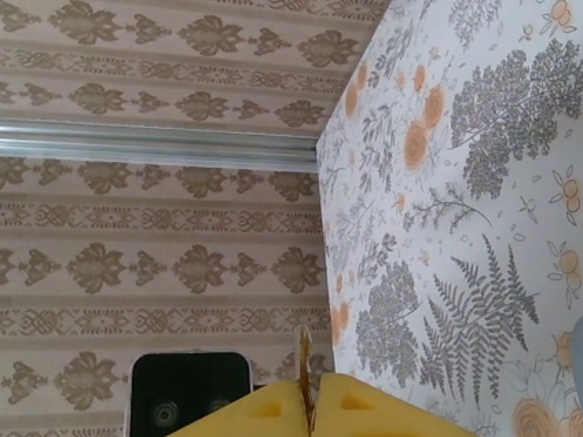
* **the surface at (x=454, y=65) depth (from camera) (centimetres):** 38.5
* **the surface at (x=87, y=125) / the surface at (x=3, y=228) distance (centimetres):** 17.5
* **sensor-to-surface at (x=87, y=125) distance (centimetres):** 74.7
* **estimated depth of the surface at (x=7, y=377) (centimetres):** 64.4
